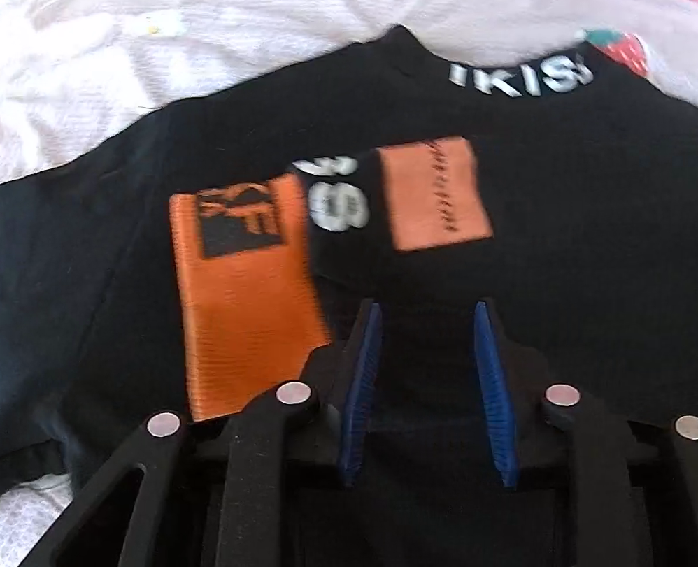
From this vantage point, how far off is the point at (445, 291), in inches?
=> 6.3 inches
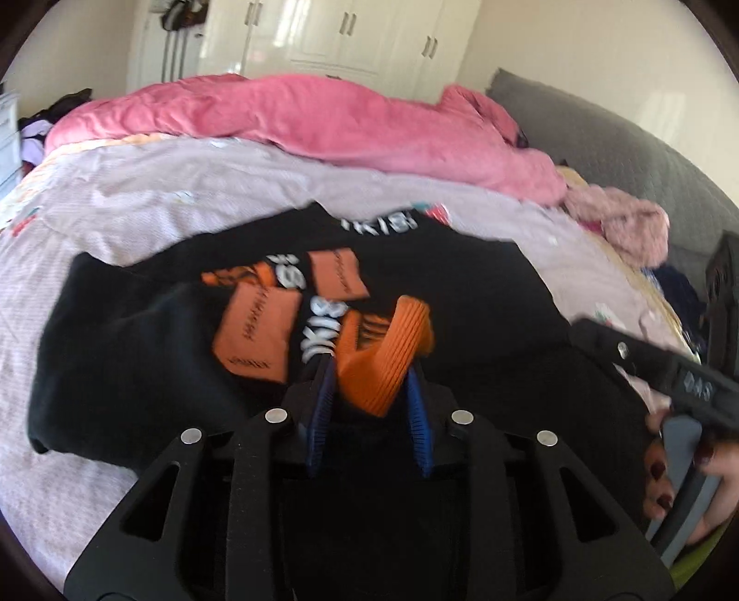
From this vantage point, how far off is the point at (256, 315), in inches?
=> 6.2 inches
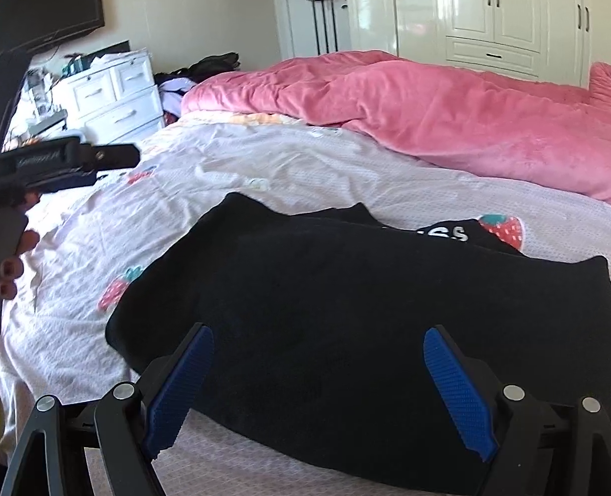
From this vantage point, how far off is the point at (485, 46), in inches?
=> 67.0 inches
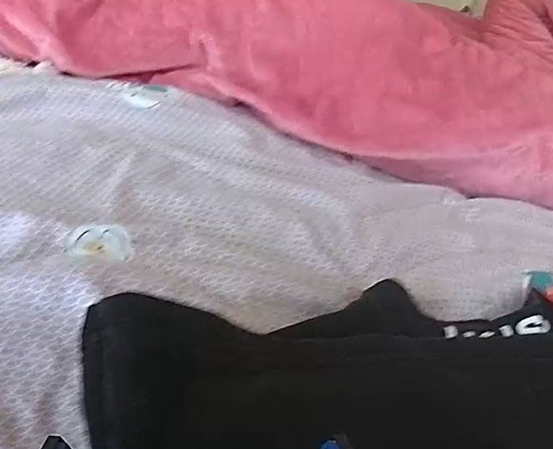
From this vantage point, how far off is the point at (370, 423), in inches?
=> 7.2 inches
